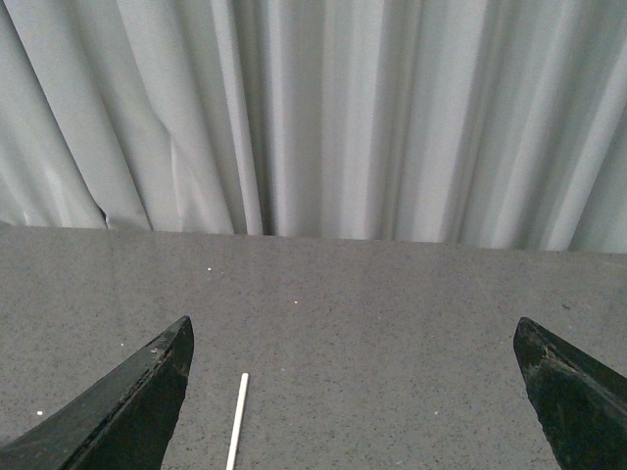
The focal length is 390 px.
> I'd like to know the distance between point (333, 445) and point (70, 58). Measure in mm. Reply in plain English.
The 3D distance between point (333, 445) and point (70, 58) comes to 611 mm.
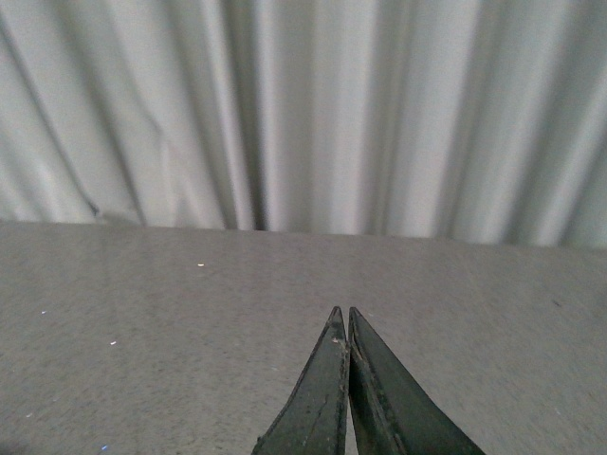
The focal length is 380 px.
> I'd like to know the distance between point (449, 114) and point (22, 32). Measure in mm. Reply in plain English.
The 3D distance between point (449, 114) and point (22, 32) comes to 607 mm.
